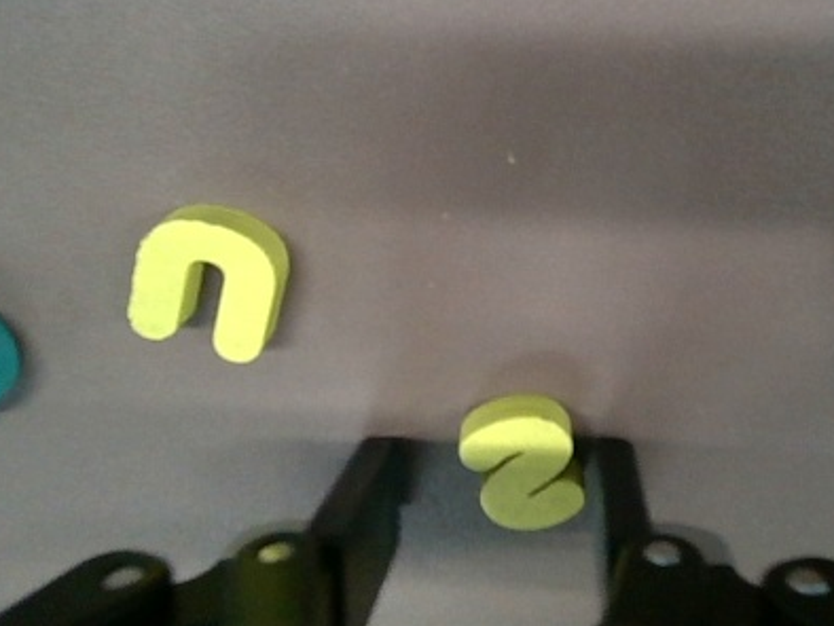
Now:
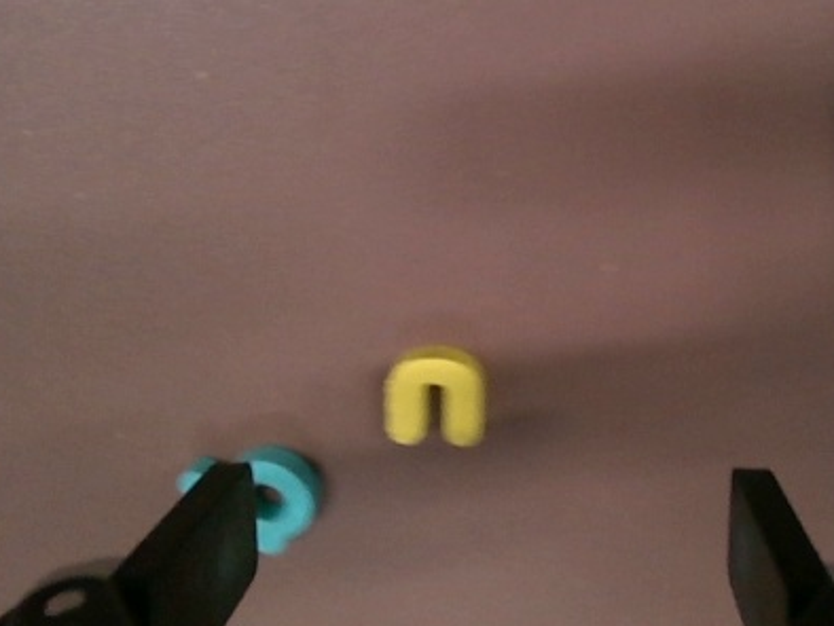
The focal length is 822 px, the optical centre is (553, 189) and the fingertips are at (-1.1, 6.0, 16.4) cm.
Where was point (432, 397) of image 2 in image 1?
[204, 282]
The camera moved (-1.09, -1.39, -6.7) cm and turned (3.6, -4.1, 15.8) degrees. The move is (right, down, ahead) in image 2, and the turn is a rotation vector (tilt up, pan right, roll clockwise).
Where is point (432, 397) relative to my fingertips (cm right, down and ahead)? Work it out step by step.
Same point in image 1: (204, 282)
Lens distortion: small
With the camera's turn undone = (204, 282) rotated by (-3.6, 4.1, -15.8) degrees = (312, 414)
Parallax in x = 312 - 432 = -120 px
Pixels from centre = 312 - 553 = -241 px
Depth = (focal length × move right - pixels from centre × move ahead) / parallax = (822 × (-1.09) - (-241) × (-6.7)) / (-120) = (-895.98 - 1614.7) / (-120) = -2510.68 / (-120) = 20.9 cm
Right of the camera = (x - centre x) × depth / focal length = (432 - 553) × 20.9 / 822 = -3.1 cm
Down from the camera = (y - centre y) × depth / focal length = (397 - 189) × 20.9 / 822 = 5.3 cm
From the fingertips = (right, down, depth) - fingertips = (-3.1, 5.3, 20.9) - (-1.1, 6.0, 16.4) = (-2.0, -0.7, 4.5) cm
Between the fingers? no
